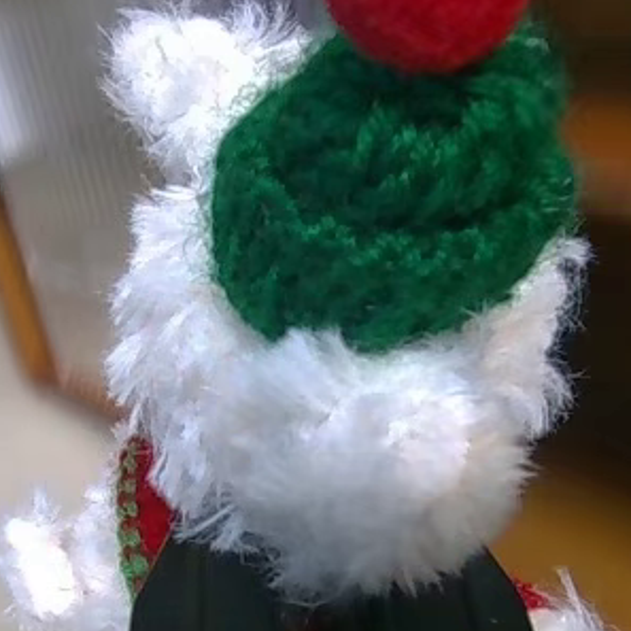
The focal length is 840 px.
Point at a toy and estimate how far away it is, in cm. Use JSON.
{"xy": [347, 294], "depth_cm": 6.8}
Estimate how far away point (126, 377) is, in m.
0.093
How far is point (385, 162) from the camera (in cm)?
6.4
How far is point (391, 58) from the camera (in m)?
0.063
